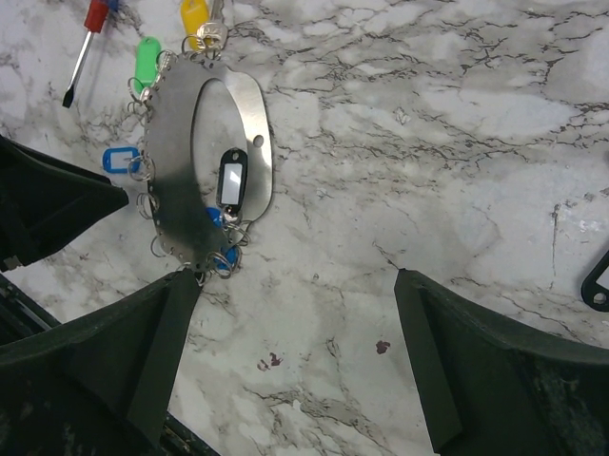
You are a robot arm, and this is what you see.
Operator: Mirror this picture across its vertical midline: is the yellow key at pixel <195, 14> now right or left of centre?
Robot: Right
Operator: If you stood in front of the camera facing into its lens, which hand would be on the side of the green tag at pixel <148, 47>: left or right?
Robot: Right
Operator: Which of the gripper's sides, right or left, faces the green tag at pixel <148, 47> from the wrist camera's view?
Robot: Left
